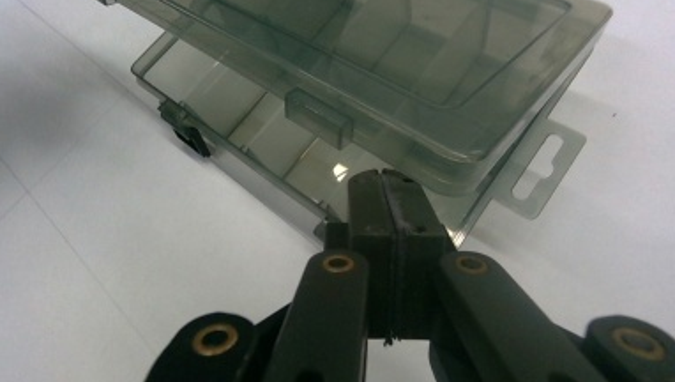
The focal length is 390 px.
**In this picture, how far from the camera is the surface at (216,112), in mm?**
About 215 millimetres.

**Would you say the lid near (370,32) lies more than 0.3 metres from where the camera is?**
Nope.

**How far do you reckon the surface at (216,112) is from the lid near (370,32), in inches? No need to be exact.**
About 4 inches.

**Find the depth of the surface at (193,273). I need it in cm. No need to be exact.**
About 21 centimetres.

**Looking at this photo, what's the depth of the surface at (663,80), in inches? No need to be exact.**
About 7 inches.

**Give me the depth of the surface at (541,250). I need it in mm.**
About 169 millimetres.

